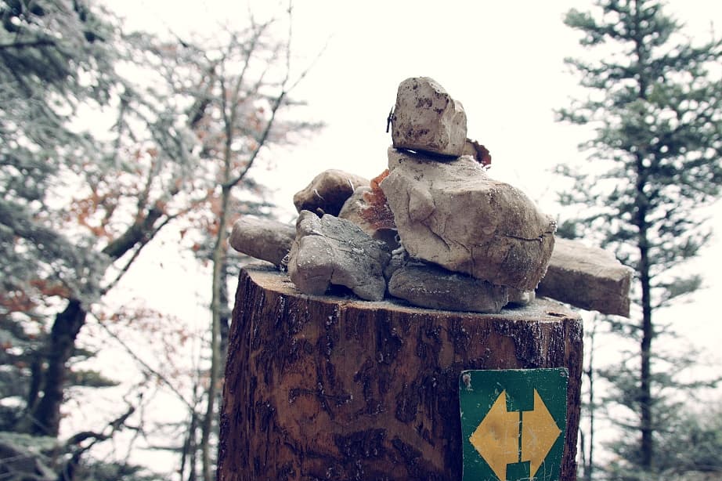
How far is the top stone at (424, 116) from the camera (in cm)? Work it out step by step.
Edge pixels: (427, 77), (427, 154)
True size ≈ 7.5 cm
Size in pixels = 154 - 77 = 77 px
Focal length ≈ 840 px
Distance = focal length * true size / size in pixels = 840 * 7.5 / 77 = 81.8 cm
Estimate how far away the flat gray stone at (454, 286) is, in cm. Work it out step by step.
Edge pixels: (391, 275), (501, 310)
True size ≈ 11.2 cm
Size in pixels = sqrt((501 - 391)^2 + (310 - 275)^2) = 115 px
Distance = focal length * true size / size in pixels = 840 * 11.2 / 115 = 81.8 cm
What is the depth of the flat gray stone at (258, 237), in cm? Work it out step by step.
Edge pixels: (232, 227), (290, 247)
True size ≈ 7.1 cm
Size in pixels = sqrt((290 - 232)^2 + (247 - 227)^2) = 61 px
Distance = focal length * true size / size in pixels = 840 * 7.1 / 61 = 97.8 cm
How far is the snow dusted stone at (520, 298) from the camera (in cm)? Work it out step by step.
Edge pixels: (509, 297), (535, 298)
True size ≈ 2.8 cm
Size in pixels = sqrt((535 - 509)^2 + (298 - 297)^2) = 26 px
Distance = focal length * true size / size in pixels = 840 * 2.8 / 26 = 90.5 cm
